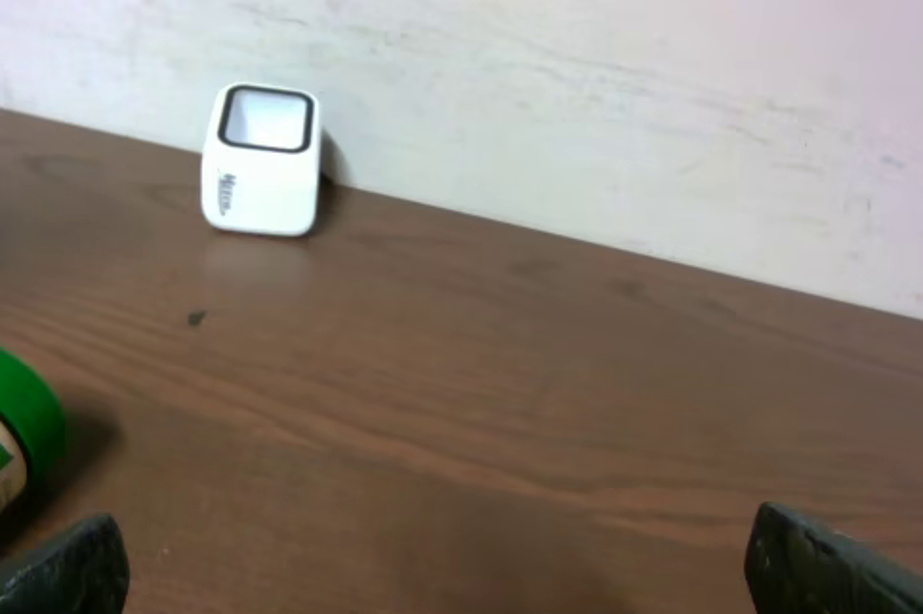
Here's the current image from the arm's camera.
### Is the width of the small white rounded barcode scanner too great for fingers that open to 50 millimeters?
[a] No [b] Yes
b

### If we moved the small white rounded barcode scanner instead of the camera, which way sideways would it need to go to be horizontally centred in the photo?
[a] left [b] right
b

